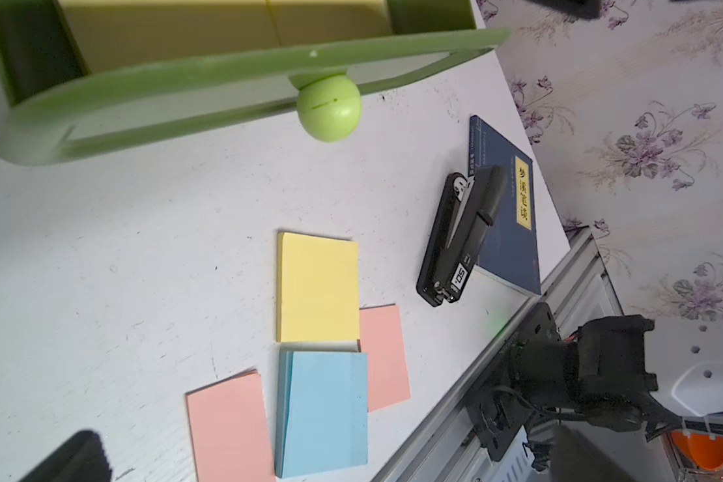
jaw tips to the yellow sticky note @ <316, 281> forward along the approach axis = 228 mm
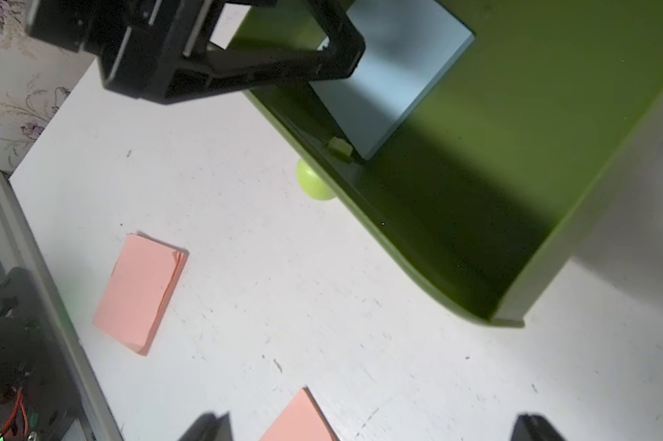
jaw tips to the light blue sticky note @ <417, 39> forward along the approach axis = 169 mm
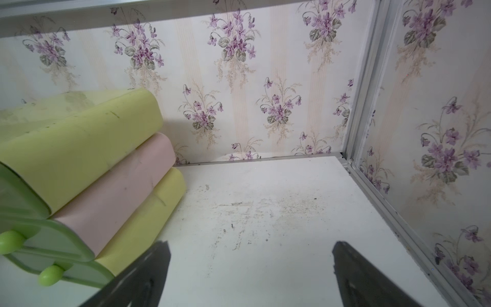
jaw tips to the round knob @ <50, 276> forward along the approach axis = 75 mm
